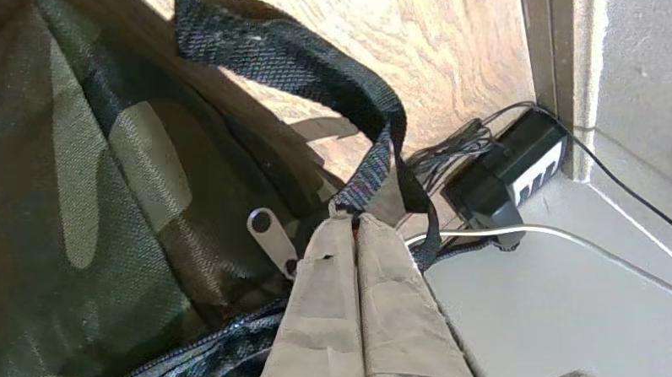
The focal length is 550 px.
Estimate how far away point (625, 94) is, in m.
0.47
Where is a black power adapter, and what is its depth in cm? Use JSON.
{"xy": [497, 181], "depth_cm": 65.0}
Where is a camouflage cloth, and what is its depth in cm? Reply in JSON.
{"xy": [32, 250], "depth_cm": 20.1}
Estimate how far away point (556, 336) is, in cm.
79.4
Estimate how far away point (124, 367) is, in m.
0.18
